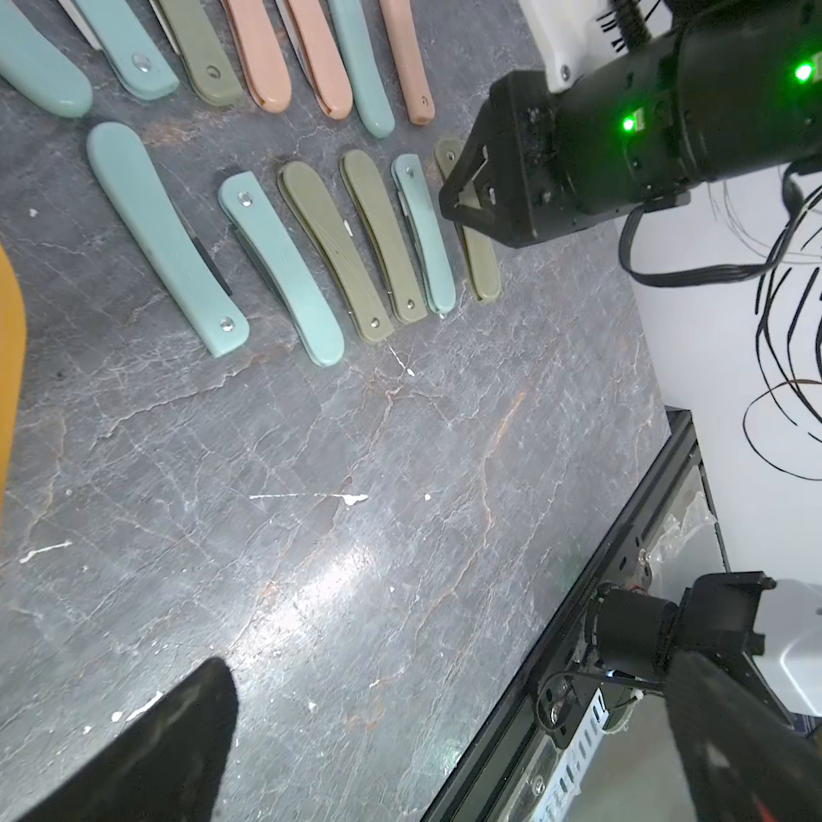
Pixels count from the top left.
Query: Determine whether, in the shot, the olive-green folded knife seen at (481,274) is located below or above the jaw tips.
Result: Above.
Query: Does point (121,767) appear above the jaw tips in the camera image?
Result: No.
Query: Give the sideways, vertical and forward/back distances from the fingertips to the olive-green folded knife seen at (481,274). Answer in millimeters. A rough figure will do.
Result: 25 millimetres to the right, 21 millimetres up, 290 millimetres forward.
